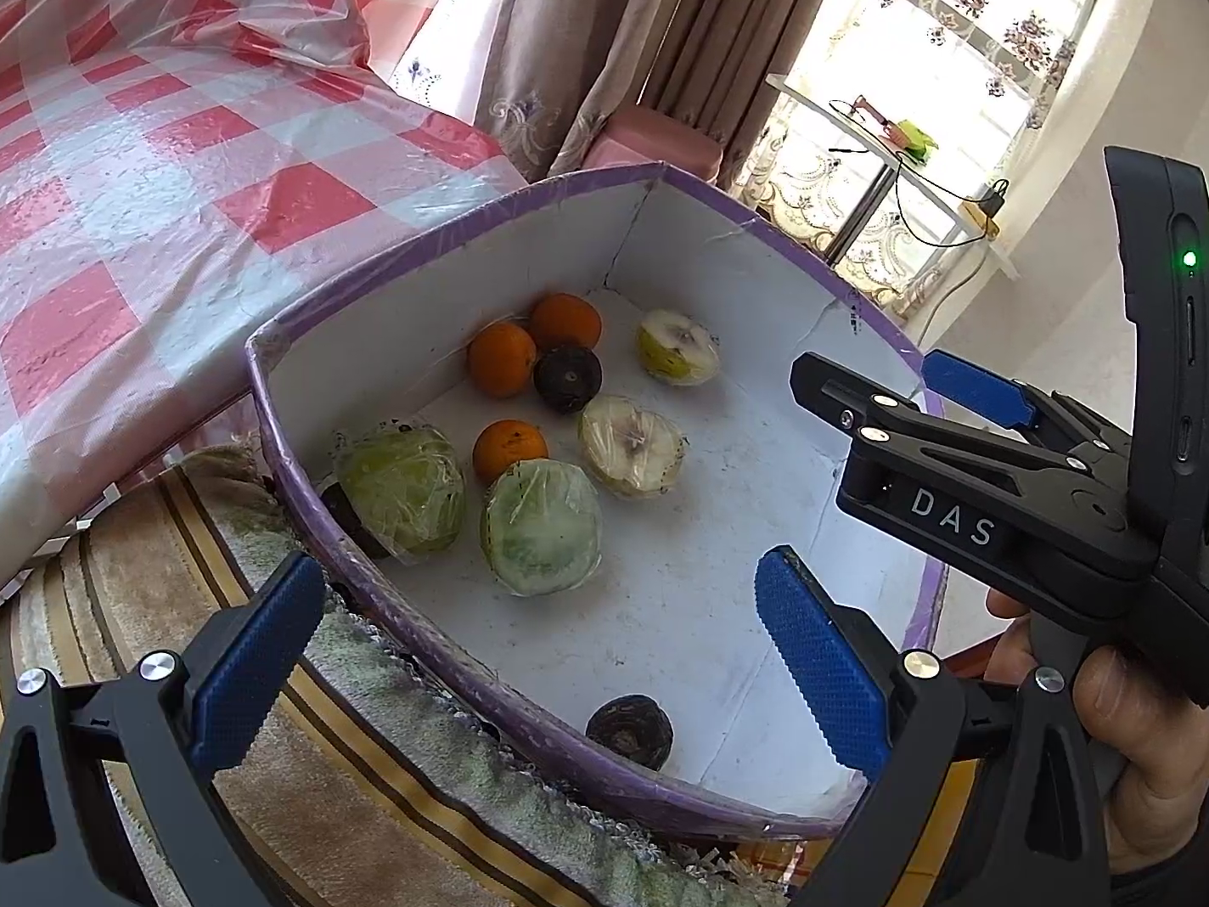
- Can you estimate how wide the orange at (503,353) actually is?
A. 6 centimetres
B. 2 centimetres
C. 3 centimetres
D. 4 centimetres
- D.
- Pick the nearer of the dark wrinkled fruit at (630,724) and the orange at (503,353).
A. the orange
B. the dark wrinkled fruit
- B.
